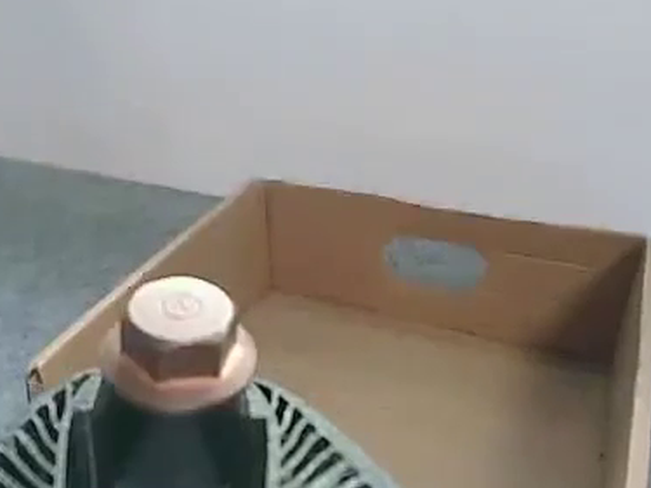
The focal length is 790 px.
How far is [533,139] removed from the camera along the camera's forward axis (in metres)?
0.457

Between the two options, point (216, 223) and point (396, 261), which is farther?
point (396, 261)

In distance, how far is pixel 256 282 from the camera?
1.368ft

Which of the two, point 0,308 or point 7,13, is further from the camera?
point 7,13

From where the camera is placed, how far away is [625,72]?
42.5 cm

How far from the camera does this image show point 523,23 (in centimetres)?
43.3

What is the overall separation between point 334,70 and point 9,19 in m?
0.258

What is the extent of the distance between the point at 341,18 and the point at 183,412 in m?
0.395

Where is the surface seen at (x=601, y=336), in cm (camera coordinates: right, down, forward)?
(12.3, 4.1, 37.2)

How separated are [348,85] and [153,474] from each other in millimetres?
395

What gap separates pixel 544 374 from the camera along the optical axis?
1.218ft

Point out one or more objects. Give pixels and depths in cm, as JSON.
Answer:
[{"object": "copper bolt", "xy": [184, 330], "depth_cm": 10.7}, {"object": "black sleeve", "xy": [165, 469], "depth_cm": 11.2}]

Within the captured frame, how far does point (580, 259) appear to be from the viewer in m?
0.361

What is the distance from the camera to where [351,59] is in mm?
477

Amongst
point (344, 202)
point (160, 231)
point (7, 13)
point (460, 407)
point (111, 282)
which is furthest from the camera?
point (7, 13)

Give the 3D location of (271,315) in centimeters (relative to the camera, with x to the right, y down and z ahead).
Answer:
(-2.8, 3.7, 41.3)

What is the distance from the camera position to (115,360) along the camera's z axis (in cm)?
11.0

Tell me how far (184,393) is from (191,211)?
42.8 centimetres
